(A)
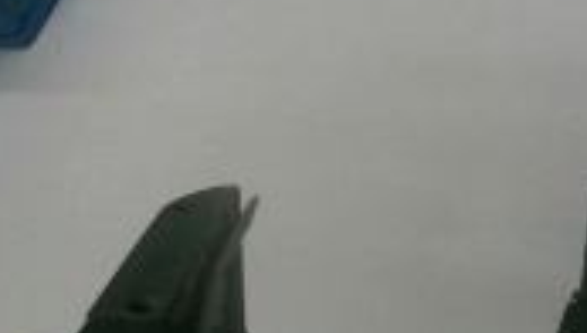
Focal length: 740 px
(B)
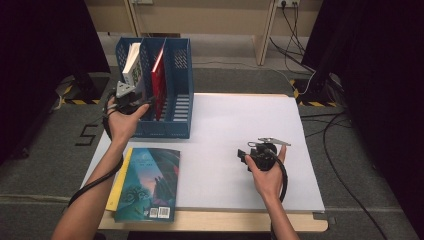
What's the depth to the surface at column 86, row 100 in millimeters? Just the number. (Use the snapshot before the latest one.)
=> 259
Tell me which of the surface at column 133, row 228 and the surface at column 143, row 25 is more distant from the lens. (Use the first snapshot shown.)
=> surface at column 143, row 25
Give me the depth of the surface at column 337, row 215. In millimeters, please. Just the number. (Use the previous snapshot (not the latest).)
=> 193
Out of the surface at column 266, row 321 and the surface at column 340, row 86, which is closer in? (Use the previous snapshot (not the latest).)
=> surface at column 266, row 321
